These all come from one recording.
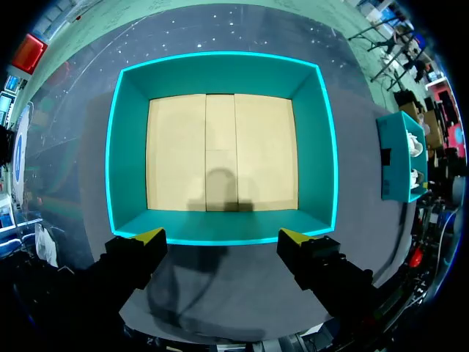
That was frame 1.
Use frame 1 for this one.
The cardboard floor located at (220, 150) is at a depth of 0.331 m.
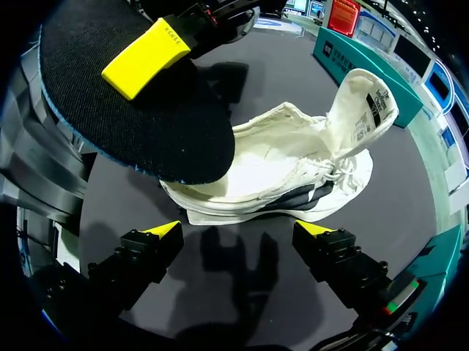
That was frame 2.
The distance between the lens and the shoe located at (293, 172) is 0.102 m.
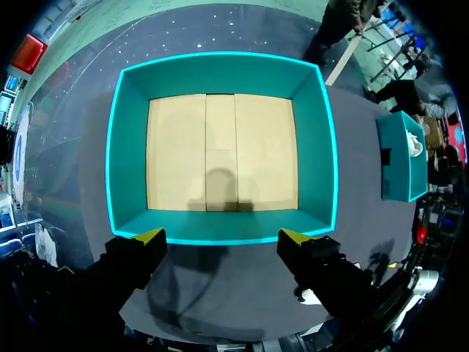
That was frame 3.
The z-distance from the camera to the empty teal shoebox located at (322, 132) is 0.230 m.
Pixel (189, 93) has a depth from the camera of 0.317 m.
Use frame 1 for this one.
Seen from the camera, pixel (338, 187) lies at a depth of 0.349 m.
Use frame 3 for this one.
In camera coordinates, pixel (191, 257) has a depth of 0.338 m.
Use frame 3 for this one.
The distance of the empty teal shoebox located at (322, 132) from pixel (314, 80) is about 0.102 m.
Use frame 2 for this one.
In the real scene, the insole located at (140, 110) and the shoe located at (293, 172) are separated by 0.098 m, point to point.
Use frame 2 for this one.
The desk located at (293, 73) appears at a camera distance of 0.352 m.
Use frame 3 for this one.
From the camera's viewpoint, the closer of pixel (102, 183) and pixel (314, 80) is pixel (314, 80).
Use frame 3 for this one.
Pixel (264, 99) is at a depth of 0.332 m.
